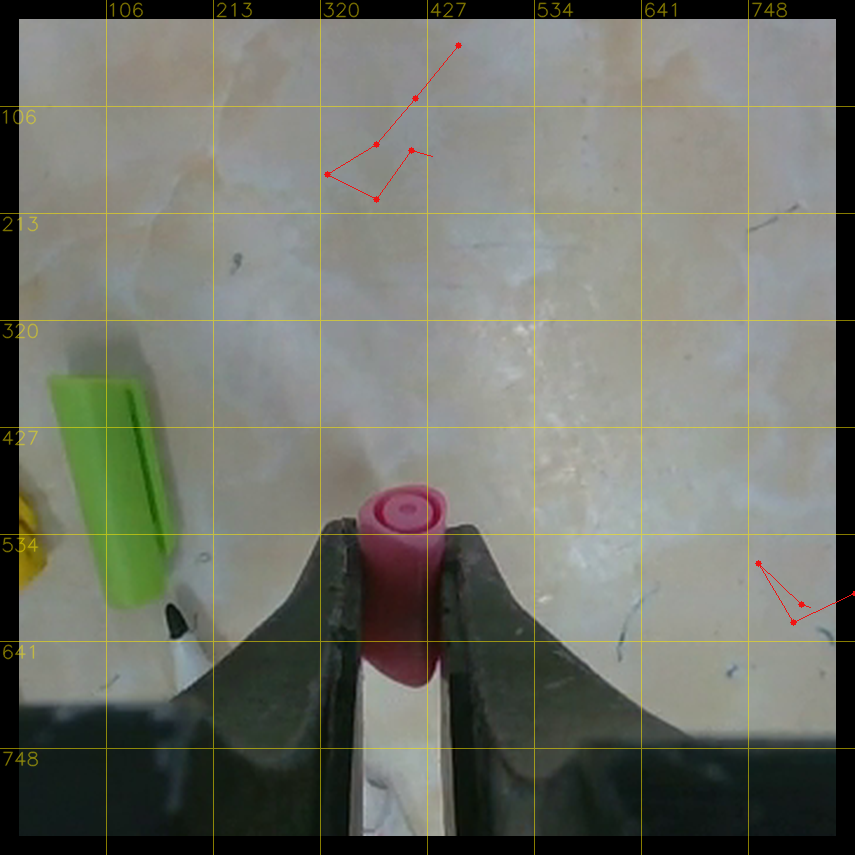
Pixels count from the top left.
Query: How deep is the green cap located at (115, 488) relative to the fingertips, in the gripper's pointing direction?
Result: 1.1 cm
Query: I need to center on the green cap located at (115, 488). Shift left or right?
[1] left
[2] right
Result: [1] left
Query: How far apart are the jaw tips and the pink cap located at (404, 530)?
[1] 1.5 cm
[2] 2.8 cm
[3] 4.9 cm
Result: [2] 2.8 cm
